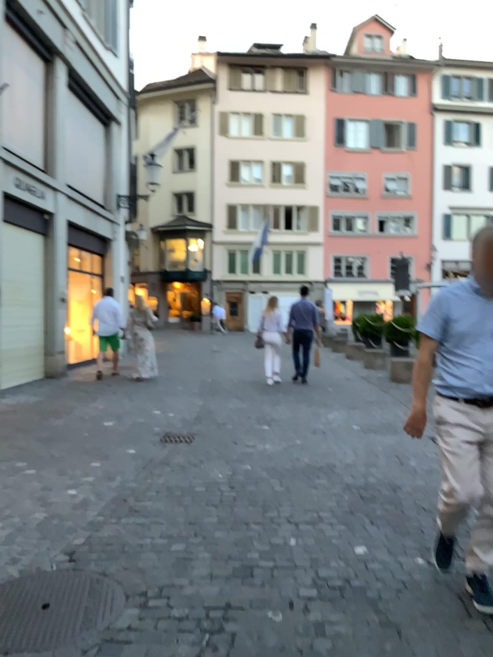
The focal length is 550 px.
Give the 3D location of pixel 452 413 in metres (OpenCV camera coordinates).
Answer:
(0.96, 0.43, 2.54)

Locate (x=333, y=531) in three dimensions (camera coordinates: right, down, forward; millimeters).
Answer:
(522, 1240, 3240)

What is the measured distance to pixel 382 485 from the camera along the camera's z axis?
162 inches

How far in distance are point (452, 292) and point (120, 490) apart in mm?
2733

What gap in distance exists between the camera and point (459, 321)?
8.30ft

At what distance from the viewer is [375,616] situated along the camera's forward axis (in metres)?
2.33

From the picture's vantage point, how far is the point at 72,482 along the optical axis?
13.8ft

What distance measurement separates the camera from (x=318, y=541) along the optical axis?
310cm

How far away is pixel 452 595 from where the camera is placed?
2521 millimetres

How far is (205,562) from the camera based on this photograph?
2.87 meters

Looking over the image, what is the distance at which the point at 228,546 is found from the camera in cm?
305

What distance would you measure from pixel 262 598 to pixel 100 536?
1.19 m

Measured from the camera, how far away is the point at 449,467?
252 centimetres

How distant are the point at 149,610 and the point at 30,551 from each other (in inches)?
38.9

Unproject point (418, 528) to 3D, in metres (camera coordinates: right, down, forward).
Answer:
(1.04, 1.25, 3.30)
